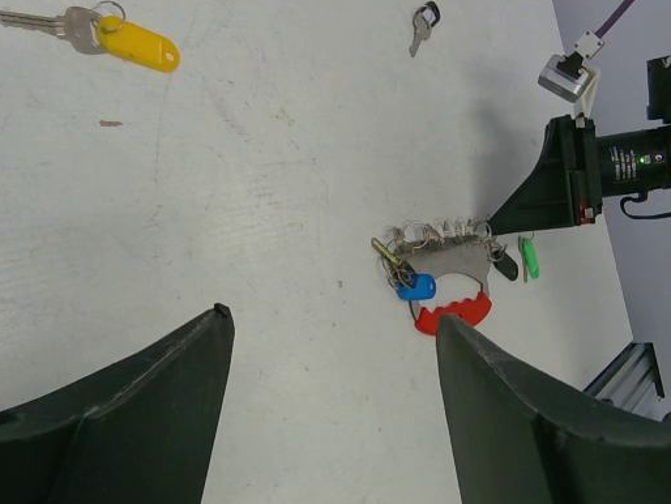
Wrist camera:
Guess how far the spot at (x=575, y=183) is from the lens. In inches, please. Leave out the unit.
17.7
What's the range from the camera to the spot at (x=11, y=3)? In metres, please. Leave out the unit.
0.262
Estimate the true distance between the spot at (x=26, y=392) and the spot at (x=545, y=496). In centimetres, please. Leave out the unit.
24.5
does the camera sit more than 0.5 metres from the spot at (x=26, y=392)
No.
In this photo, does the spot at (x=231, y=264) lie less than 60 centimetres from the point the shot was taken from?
Yes.
